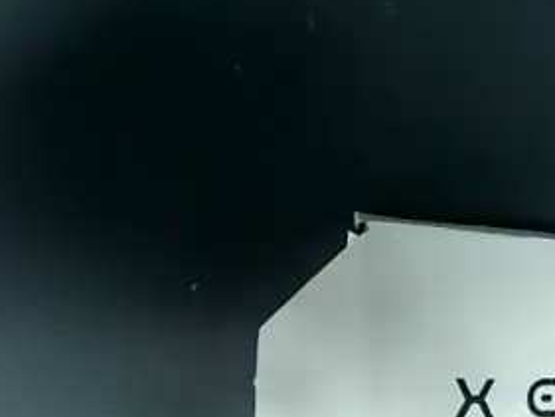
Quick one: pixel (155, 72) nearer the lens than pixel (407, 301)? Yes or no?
no

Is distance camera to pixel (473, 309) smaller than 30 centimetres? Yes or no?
yes

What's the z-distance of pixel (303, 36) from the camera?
18.2 centimetres

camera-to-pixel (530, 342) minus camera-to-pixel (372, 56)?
-4.7 centimetres

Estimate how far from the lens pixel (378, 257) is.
15.1 centimetres

